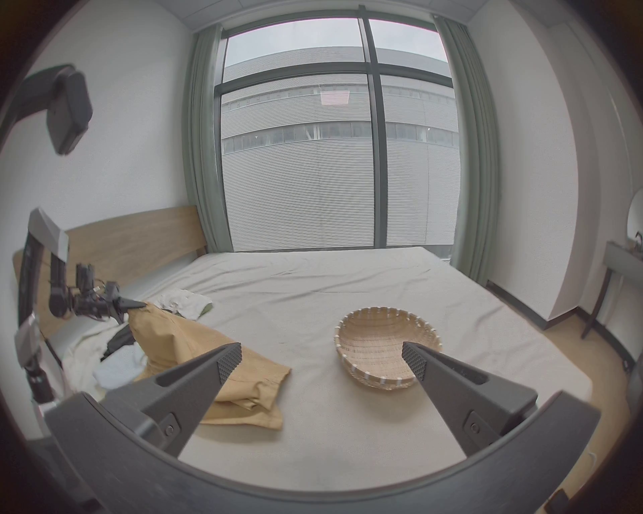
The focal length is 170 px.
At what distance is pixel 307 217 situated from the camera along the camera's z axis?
147.1 cm

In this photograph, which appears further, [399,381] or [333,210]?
[333,210]

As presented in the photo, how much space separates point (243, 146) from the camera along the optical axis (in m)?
1.311

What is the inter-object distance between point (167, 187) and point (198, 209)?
338 millimetres

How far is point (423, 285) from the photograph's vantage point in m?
0.752

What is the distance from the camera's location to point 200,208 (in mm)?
1346

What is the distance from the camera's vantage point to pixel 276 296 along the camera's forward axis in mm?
758

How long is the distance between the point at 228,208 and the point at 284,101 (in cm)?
109.2

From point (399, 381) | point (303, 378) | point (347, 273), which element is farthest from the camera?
point (347, 273)

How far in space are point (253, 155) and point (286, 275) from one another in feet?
3.697

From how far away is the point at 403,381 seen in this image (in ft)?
0.869

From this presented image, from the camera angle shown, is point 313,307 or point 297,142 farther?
point 297,142

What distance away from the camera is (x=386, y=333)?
0.498m

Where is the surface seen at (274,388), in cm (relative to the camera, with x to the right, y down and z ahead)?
(-9.7, 27.0, 30.0)

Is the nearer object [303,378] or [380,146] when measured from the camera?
[303,378]

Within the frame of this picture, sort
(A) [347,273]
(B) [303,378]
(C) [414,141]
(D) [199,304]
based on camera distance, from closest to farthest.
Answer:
(B) [303,378]
(D) [199,304]
(A) [347,273]
(C) [414,141]

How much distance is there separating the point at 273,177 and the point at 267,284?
981 mm

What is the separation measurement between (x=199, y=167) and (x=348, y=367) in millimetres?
1746

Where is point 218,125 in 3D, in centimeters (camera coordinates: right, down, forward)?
(-96.3, -123.9, 124.3)

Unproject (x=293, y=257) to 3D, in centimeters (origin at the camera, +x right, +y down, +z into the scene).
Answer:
(-20.2, -0.1, 127.2)

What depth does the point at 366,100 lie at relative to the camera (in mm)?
1134

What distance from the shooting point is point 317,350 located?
1.515ft

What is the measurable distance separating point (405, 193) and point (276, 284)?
1176mm
